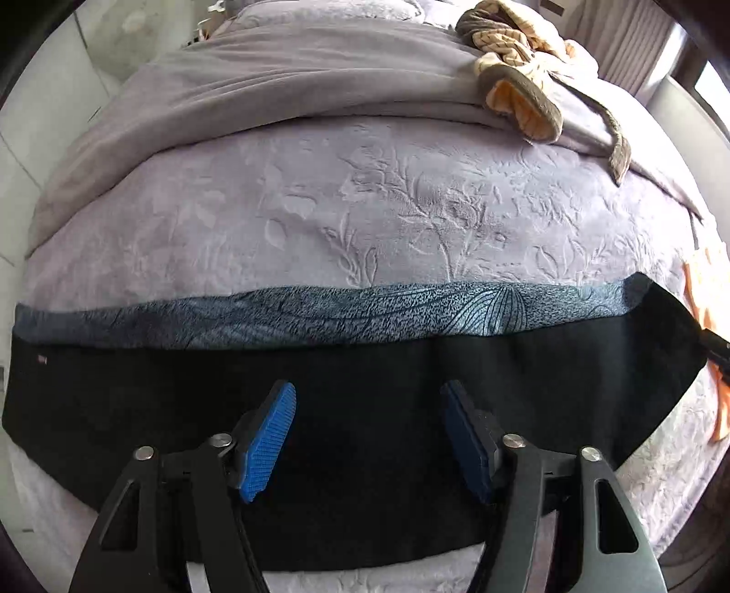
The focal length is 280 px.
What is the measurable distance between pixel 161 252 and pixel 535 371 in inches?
12.64

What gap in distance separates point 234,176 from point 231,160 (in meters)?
0.031

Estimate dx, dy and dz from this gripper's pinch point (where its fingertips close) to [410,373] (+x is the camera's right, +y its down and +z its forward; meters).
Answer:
(0.028, 0.005, 0.044)

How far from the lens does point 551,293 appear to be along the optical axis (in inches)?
8.01

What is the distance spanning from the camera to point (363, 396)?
0.167m

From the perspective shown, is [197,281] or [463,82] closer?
[197,281]

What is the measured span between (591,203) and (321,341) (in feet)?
1.168

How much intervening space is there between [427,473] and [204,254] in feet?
0.742

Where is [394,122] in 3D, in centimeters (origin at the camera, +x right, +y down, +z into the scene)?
(3.2, -21.8, 27.3)

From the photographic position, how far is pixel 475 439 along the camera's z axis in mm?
85

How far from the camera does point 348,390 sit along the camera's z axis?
16.8 cm

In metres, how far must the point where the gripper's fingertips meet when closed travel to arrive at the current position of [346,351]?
0.049

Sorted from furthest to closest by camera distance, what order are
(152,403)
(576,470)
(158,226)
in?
(158,226), (152,403), (576,470)

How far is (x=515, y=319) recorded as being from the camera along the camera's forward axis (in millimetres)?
193

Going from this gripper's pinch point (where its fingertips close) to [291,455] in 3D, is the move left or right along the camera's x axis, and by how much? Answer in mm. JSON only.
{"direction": "left", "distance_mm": 45}

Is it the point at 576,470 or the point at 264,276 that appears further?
the point at 264,276

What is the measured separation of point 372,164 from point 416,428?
8.91 inches

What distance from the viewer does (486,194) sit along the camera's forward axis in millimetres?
235

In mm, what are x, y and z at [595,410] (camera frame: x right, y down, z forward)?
(186, 82, 162)

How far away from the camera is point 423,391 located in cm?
17.0

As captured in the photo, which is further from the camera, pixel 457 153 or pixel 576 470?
pixel 457 153

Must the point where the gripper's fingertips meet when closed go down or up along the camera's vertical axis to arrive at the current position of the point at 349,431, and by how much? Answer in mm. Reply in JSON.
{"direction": "down", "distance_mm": 37}

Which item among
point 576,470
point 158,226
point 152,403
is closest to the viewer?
point 576,470

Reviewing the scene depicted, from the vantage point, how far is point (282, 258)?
0.652ft

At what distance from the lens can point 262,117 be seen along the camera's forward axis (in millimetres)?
249

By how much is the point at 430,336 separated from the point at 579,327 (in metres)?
0.141

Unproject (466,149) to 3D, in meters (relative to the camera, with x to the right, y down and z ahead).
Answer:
(0.111, -0.177, 0.261)
